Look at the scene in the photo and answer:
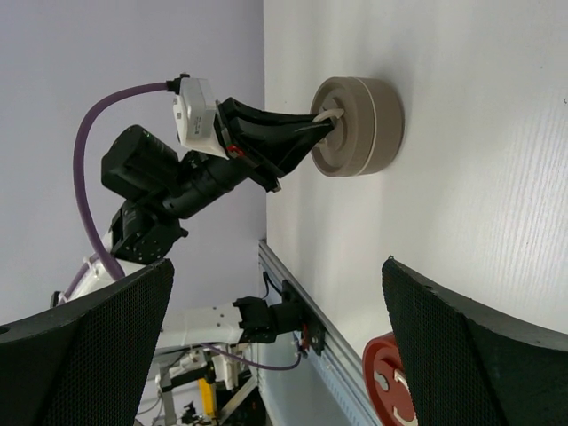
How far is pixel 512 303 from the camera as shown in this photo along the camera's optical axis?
0.942 feet

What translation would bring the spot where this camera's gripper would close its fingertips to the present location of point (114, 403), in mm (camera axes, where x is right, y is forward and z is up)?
(-44, -52, -33)

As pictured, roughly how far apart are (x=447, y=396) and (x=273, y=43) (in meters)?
0.74

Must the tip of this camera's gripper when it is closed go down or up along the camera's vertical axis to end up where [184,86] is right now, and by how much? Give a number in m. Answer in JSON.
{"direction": "up", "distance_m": 0.132}

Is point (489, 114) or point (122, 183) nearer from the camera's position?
point (489, 114)

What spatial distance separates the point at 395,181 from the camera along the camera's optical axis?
409 millimetres

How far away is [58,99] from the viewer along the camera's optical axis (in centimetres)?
71.5

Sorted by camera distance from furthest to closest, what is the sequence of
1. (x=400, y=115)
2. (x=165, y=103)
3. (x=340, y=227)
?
(x=165, y=103) > (x=340, y=227) > (x=400, y=115)

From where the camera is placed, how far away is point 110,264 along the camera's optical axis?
0.38m

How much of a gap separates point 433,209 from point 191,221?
679 millimetres

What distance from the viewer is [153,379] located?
107.6cm

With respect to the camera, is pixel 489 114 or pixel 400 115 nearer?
pixel 489 114

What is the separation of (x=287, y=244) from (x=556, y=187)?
585mm

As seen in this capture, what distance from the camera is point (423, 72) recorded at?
34.6cm

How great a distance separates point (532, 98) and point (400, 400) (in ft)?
0.97

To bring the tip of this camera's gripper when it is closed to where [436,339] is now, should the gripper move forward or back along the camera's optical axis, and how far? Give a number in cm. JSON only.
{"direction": "back", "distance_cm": 5.2}

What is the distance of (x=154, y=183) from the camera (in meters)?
0.36

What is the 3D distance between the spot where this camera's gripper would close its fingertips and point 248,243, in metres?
0.85

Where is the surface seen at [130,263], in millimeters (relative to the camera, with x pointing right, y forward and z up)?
(-185, 419, -57)

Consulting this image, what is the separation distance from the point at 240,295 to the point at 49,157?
60.4 centimetres

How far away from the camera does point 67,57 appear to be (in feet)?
2.29

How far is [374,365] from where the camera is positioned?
1.288 ft

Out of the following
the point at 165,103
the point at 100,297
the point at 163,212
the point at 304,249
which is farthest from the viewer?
the point at 165,103

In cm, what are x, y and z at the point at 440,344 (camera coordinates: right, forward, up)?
(4.3, 9.4, -3.5)

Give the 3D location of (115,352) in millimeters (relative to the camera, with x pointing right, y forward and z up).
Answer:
(-47, 97, -39)

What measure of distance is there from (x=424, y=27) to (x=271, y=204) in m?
0.58

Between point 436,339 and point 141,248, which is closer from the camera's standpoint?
point 436,339
